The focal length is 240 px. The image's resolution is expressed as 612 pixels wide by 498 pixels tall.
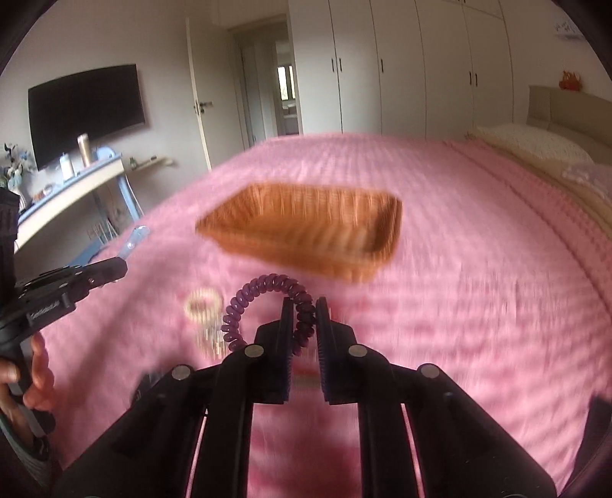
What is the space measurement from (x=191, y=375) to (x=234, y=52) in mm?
3362

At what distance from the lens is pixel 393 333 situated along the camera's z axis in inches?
8.86

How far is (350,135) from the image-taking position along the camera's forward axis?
48.05 inches

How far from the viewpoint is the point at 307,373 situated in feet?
0.651

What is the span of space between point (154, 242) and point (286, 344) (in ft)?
1.514

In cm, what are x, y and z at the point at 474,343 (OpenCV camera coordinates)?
(18.3, 10.2, 19.1)

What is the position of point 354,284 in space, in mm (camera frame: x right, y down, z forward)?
(62, 44, 290)

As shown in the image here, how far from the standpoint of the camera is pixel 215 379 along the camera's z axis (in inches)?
2.59

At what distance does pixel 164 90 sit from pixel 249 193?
1.960 meters

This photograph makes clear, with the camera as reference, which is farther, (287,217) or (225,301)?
(287,217)

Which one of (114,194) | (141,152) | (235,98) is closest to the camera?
(114,194)

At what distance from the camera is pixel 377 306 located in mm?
257

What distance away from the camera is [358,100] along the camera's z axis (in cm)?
169.9

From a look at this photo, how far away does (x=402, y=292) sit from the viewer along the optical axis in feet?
0.885

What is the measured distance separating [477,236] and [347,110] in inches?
72.86

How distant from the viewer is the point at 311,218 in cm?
42.6

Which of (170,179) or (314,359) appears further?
(170,179)
